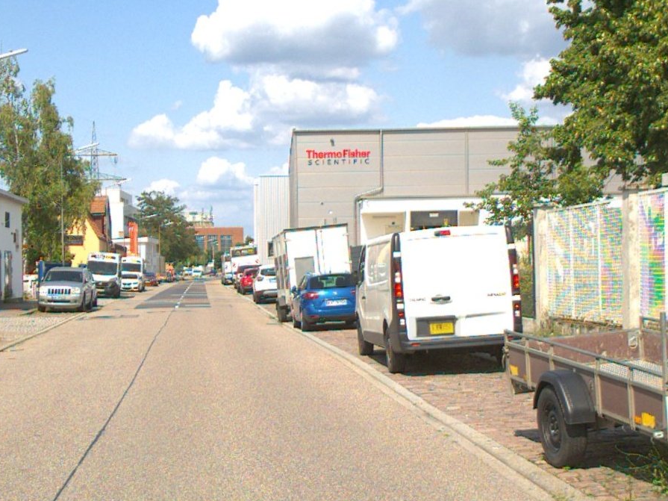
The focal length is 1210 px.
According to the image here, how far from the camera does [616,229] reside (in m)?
19.8

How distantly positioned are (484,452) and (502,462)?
494 millimetres

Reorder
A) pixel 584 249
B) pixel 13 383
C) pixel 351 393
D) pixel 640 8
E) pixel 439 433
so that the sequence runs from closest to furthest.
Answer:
pixel 439 433 < pixel 351 393 < pixel 13 383 < pixel 584 249 < pixel 640 8

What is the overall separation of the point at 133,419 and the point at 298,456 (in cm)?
278

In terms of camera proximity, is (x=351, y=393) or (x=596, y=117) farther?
(x=596, y=117)

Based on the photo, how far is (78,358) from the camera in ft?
70.3

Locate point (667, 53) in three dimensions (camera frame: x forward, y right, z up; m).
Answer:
(27.21, 7.24, 4.10)

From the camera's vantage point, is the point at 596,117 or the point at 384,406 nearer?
the point at 384,406

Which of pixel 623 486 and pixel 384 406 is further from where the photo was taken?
pixel 384 406

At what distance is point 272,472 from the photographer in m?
9.19

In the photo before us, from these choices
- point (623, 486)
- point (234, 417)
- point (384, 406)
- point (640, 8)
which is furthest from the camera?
point (640, 8)

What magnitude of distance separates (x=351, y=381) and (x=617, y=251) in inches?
219

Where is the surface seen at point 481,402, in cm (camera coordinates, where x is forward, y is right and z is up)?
(1383, 165, -165)

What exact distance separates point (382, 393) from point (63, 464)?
20.7 feet

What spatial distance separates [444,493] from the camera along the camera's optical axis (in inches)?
334

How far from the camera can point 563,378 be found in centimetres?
942

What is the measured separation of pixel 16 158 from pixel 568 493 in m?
60.2

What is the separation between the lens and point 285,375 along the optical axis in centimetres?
1737

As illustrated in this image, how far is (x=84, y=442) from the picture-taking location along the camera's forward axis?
34.8ft

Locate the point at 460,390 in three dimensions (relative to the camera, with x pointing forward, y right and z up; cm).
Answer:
(1491, 153, -164)

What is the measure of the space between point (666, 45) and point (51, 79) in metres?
54.2

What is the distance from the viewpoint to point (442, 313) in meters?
17.1

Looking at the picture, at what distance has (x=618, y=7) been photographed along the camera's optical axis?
3094 centimetres
